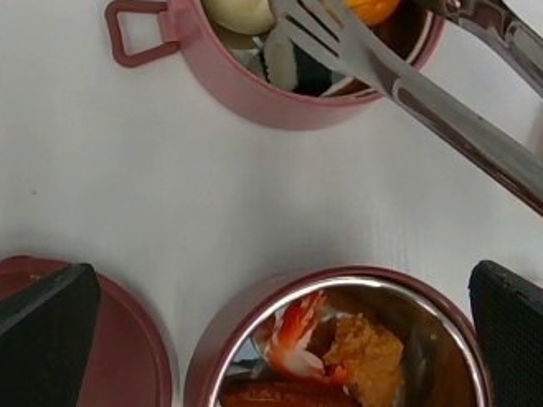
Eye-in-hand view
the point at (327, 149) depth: 389 millimetres
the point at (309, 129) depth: 383 millimetres
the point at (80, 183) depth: 355 millimetres
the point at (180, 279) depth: 363 millimetres
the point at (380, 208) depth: 394 millimetres
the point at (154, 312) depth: 359 millimetres
